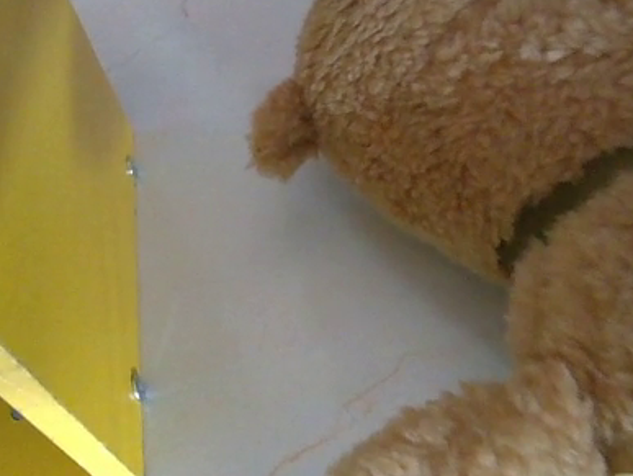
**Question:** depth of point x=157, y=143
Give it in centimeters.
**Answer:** 33.4 centimeters

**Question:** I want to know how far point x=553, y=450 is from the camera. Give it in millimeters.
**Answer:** 128 millimeters

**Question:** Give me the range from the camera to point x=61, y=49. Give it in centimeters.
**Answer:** 25.5 centimeters

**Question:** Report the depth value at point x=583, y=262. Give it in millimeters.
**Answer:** 152 millimeters

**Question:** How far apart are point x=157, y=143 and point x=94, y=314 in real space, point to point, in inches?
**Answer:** 5.6 inches

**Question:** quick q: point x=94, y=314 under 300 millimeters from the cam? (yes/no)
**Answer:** yes

